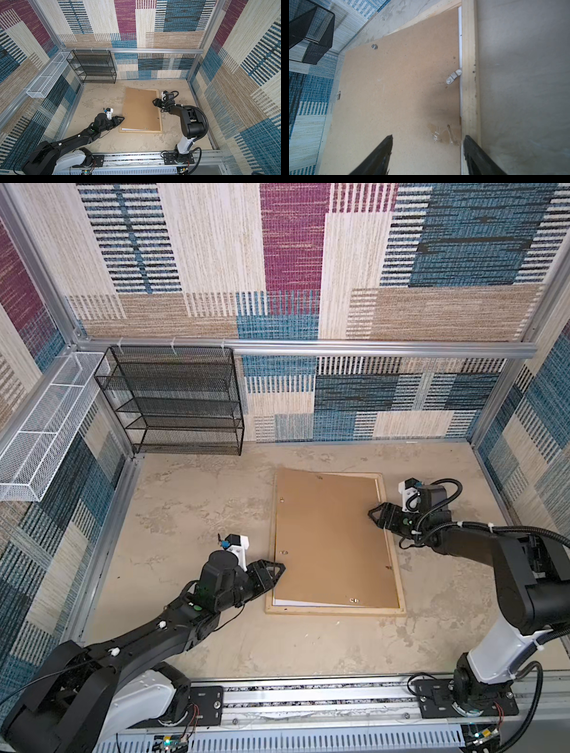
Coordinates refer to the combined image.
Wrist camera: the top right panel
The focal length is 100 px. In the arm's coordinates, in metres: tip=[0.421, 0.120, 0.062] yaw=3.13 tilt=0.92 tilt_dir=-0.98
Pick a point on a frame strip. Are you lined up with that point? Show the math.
Frame strip: pixel (469, 75)
Spot straight below the gripper: (445, 135)
Gap right in the image ≈ 0.035 m
Gap up in the image ≈ 0.066 m
Image right, in the arm's axes = (cos(yaw), sin(yaw)) = (cos(3.13), sin(3.13)) = (-1.000, 0.012)
Image up, in the arm's axes = (-sin(yaw), cos(yaw)) = (-0.012, -1.000)
Move = gap right · image right + gap up · image up = 0.035 · (-1.000, 0.012) + 0.066 · (-0.012, -1.000) = (-0.036, -0.066) m
Goal = tip + move = (0.421, 0.120) + (-0.036, -0.066) = (0.385, 0.054) m
Distance to move = √((-0.036)² + (-0.066)²) = 0.075 m
Lined up (within 0.02 m)? 0.075 ≥ 0.02, so no
